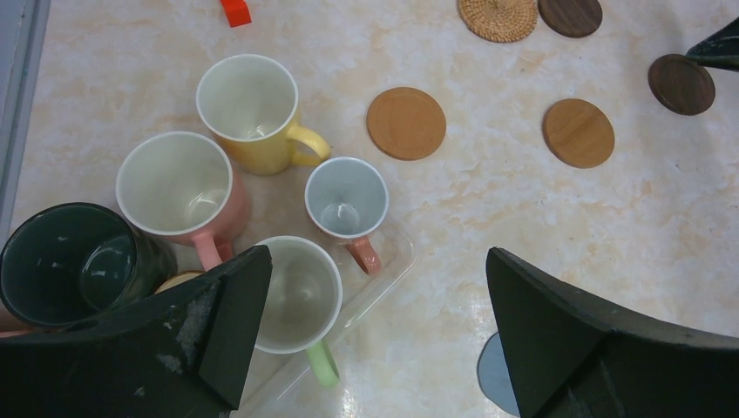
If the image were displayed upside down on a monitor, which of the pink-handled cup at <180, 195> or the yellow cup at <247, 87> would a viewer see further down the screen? The yellow cup.
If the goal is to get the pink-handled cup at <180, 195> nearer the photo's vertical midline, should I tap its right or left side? Left.
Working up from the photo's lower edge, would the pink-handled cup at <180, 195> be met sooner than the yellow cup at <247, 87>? Yes.
